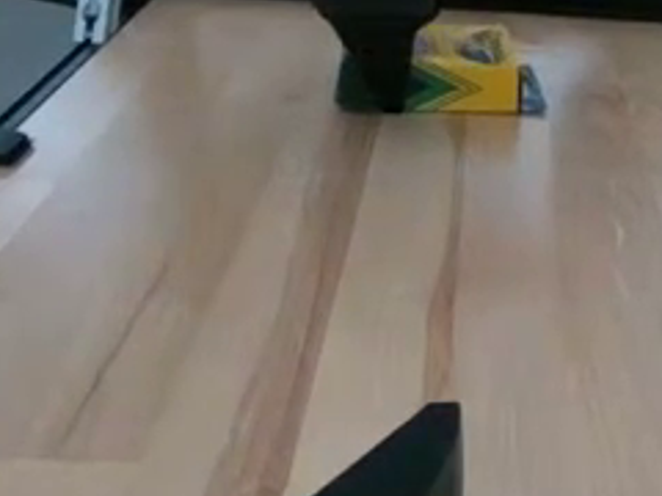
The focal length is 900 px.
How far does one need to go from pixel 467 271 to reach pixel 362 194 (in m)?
0.078

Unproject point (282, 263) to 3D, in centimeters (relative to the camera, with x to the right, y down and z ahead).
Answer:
(-1.8, 0.7, 38.1)

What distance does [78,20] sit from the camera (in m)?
0.612

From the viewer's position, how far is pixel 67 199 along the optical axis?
0.432m

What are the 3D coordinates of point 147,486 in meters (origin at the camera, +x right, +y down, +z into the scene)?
(-0.054, 0.072, 0.281)

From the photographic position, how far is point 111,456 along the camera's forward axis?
293 mm

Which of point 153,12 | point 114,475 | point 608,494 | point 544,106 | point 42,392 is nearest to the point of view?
point 608,494

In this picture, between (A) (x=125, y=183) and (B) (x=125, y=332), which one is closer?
(B) (x=125, y=332)

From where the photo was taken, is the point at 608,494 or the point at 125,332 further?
the point at 125,332

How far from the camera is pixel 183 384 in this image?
320 mm

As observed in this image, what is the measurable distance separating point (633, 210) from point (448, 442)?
13.56 inches

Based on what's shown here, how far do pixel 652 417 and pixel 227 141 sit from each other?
0.271m

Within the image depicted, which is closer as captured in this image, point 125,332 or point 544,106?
point 125,332

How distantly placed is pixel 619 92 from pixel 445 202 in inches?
7.02

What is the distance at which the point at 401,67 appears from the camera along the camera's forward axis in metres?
0.487

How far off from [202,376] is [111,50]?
32.5cm

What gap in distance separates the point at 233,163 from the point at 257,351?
5.83 inches

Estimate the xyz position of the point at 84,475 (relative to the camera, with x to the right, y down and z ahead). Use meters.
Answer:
(-0.073, 0.070, 0.287)

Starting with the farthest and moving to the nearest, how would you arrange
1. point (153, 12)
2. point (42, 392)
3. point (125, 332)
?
point (153, 12) → point (125, 332) → point (42, 392)

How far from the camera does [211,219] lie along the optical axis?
0.414 metres

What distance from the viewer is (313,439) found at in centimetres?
29.3

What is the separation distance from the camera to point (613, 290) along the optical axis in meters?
0.354

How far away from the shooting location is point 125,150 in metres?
0.473
